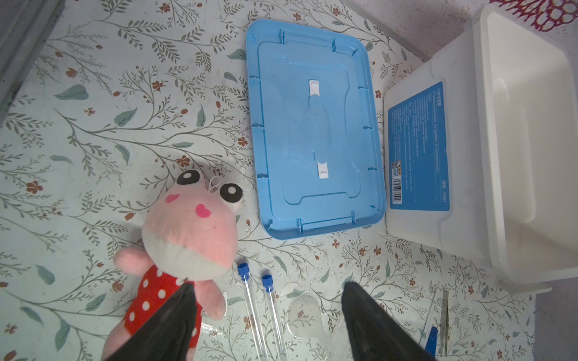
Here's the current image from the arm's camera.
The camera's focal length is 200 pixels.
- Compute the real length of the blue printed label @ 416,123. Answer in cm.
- around 18.0 centimetres
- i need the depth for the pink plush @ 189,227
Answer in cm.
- around 20.3 centimetres
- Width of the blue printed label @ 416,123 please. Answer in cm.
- around 9.4 centimetres
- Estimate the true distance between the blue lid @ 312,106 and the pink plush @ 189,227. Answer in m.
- around 0.272 metres
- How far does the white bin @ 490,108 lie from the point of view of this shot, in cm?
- around 23.7 centimetres
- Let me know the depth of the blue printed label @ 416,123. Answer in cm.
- around 33.5 centimetres
